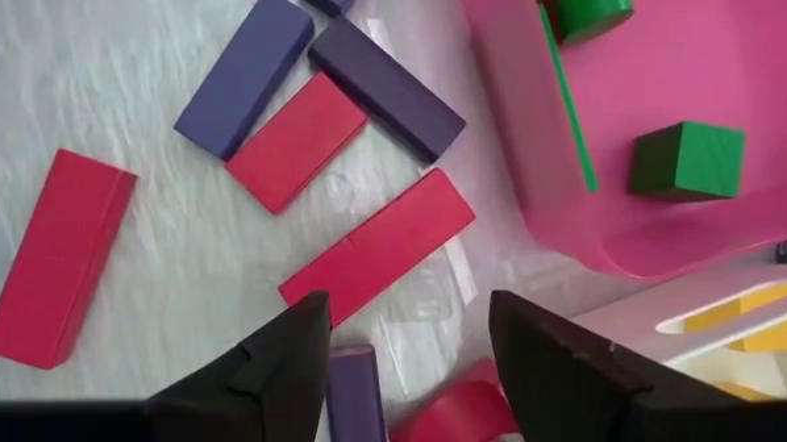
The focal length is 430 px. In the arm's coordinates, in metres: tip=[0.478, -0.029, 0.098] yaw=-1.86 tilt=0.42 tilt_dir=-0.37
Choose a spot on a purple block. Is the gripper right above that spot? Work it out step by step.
Purple block: pixel (249, 71)
Where the gripper would land: (387, 289)
Error right in the image ≈ -0.061 m
Error up in the image ≈ 0.094 m
Image right, in the arm's axes = (cos(yaw), sin(yaw)) = (cos(-1.86), sin(-1.86)) = (-0.285, -0.958)
Image up, in the arm's axes = (-sin(yaw), cos(yaw)) = (0.958, -0.285)
Move = error right × image right + error up × image up = -0.061 × (-0.285, -0.958) + 0.094 × (0.958, -0.285) = (0.107, 0.032) m
Goal = tip + move = (0.478, -0.029) + (0.107, 0.032) = (0.585, 0.003) m
Distance to move = √(0.107² + 0.032²) = 0.112 m
Lined up (within 0.02 m)? 0.112 ≥ 0.02, so no
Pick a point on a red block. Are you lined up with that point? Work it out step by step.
Red block: pixel (83, 201)
Where the gripper would land: (387, 289)
Error right in the image ≈ -0.130 m
Error up in the image ≈ 0.036 m
Image right, in the arm's axes = (cos(yaw), sin(yaw)) = (cos(-1.86), sin(-1.86)) = (-0.285, -0.958)
Image up, in the arm's axes = (-sin(yaw), cos(yaw)) = (0.958, -0.285)
Move = error right × image right + error up × image up = -0.130 × (-0.285, -0.958) + 0.036 × (0.958, -0.285) = (0.072, 0.114) m
Goal = tip + move = (0.478, -0.029) + (0.072, 0.114) = (0.550, 0.085) m
Distance to move = √(0.072² + 0.114²) = 0.135 m
Lined up (within 0.02 m)? 0.135 ≥ 0.02, so no
